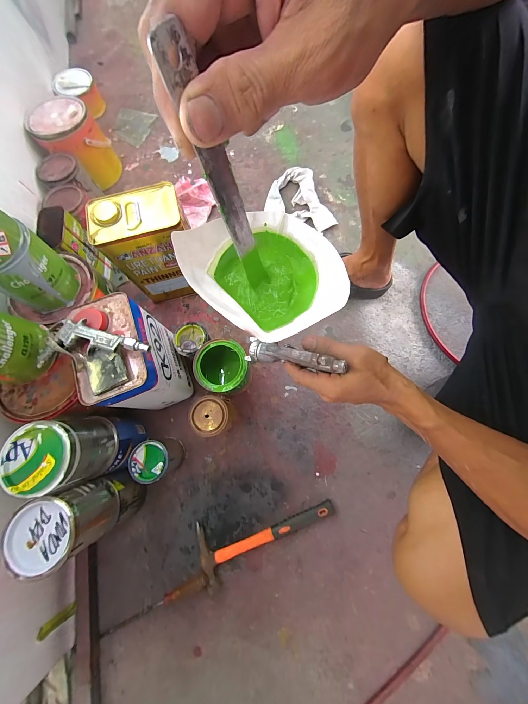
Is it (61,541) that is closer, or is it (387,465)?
(61,541)

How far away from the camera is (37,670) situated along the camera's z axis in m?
0.456

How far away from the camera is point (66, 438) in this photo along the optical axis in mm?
398

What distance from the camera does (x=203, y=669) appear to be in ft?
1.706

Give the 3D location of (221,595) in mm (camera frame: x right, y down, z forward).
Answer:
(-81, 472, 543)

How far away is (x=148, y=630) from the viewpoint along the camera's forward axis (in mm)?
549

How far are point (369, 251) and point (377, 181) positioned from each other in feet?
0.595

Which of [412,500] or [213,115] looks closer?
[213,115]

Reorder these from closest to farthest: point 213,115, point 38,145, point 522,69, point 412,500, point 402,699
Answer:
point 213,115
point 522,69
point 412,500
point 402,699
point 38,145

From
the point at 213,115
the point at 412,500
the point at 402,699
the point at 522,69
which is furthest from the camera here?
the point at 402,699

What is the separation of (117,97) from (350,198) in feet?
3.093

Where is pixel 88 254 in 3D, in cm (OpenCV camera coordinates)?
(-43.0, -24.2, 64.5)

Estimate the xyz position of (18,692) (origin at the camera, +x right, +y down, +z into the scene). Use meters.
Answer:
(-0.364, 0.503, 0.427)

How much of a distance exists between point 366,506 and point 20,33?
1719mm

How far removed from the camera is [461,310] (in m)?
0.653

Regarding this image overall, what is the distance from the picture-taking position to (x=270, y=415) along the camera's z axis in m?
0.614

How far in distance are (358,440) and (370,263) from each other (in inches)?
15.48

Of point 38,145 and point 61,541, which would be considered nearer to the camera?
point 61,541

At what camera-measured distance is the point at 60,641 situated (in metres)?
0.502

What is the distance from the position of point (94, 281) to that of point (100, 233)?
0.332 feet

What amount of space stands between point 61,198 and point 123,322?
506mm

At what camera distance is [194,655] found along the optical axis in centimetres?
53.3

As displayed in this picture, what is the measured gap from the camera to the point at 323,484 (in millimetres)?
582
